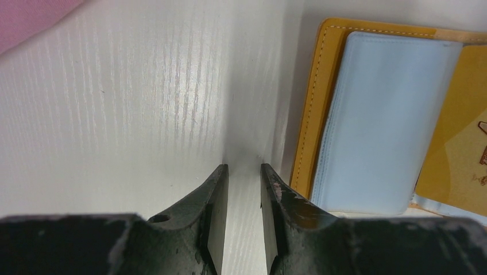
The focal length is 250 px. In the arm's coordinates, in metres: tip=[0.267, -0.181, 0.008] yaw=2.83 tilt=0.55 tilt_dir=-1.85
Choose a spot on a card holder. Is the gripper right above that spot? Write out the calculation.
Card holder: pixel (396, 68)
Going straight down, the gripper lands at: (244, 168)
Offset right in the picture: about 0.076 m
Offset up in the picture: about 0.059 m
Picture right, in the arm's axes = (cos(yaw), sin(yaw)) = (cos(2.83), sin(2.83)) = (-0.952, 0.307)
Picture up, in the arm's axes = (-sin(yaw), cos(yaw)) = (-0.307, -0.952)
Move = offset right * picture right + offset up * picture up = 0.076 * (-0.952, 0.307) + 0.059 * (-0.307, -0.952) = (-0.090, -0.033) m
Goal = tip + move = (0.267, -0.181) + (-0.090, -0.033) = (0.177, -0.214) m
Length of the move = sqrt((-0.090)^2 + (-0.033)^2) = 0.096 m
Lined up (within 0.02 m)? 0.096 >= 0.02, so no
